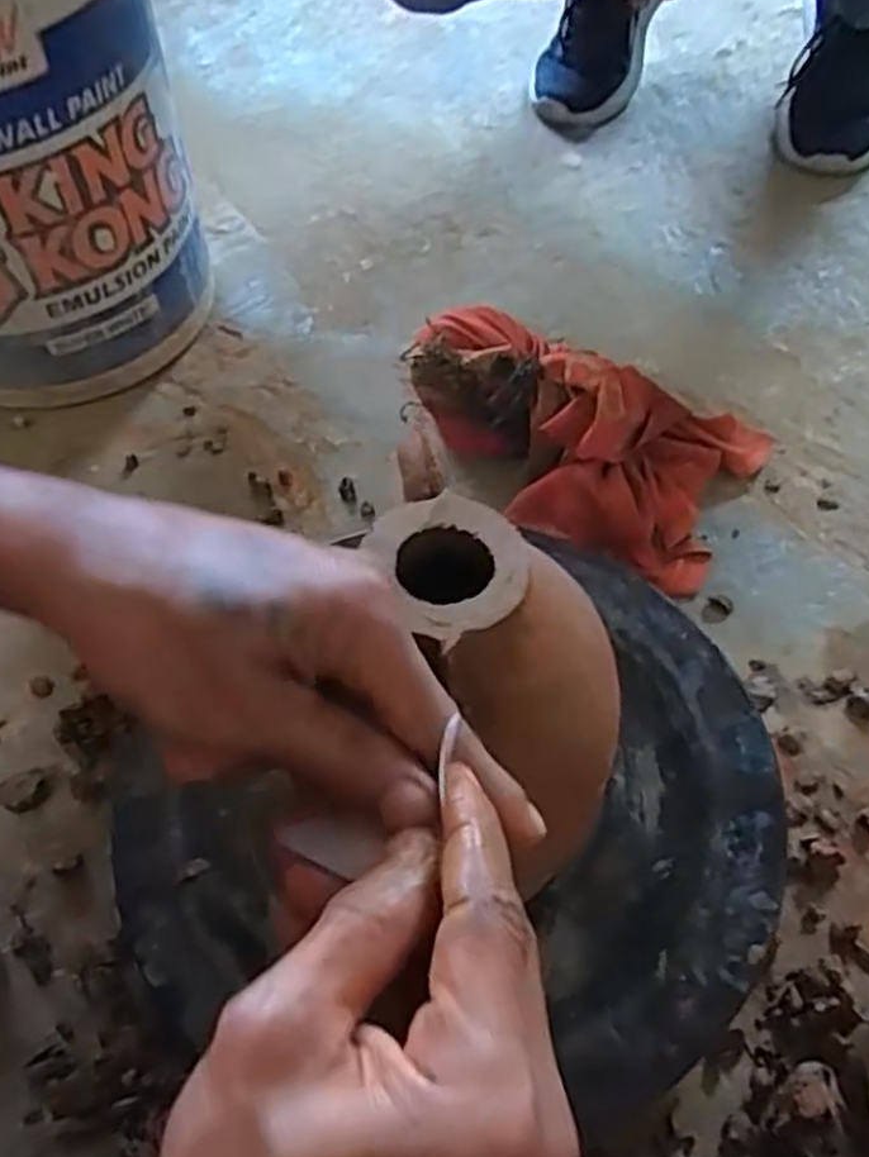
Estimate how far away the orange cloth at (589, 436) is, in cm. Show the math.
Opposite edges: (421, 328), (755, 478)
Actual size ≈ 26.9 cm
Size in the image = √((755 − 421)² + (478 − 328)²) = 366 px
Focal length ≈ 890 px
Depth = focal length × actual size / size in the image = 890 × 26.9 / 366 = 65.4 cm
